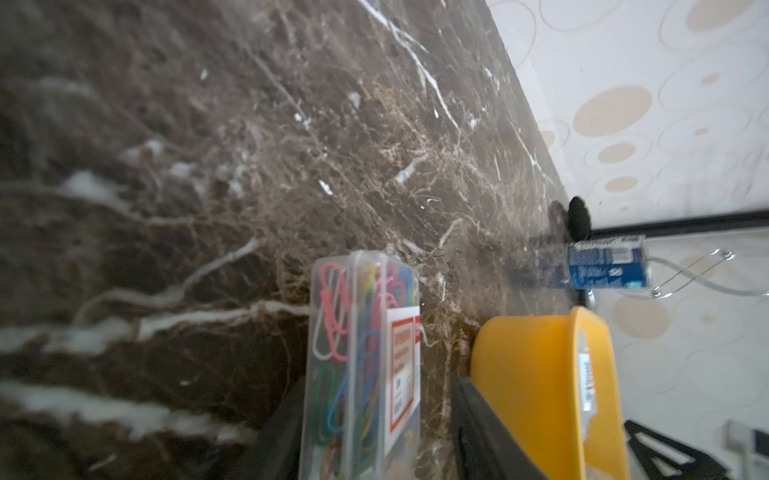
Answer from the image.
Question: How far forward, along the gripper's axis, is the yellow tray at (528, 374) from the tips of the jaws? Roughly is fine.
Answer: 41 millimeters.

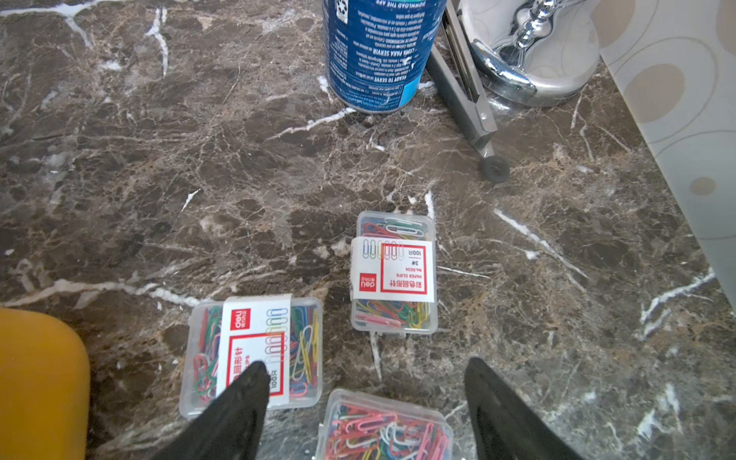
Question: How far forward, along the gripper's axis, is the blue-labelled can at (378, 52) from the tips of the jaws? Roughly is fine.
Answer: 136 millimeters.

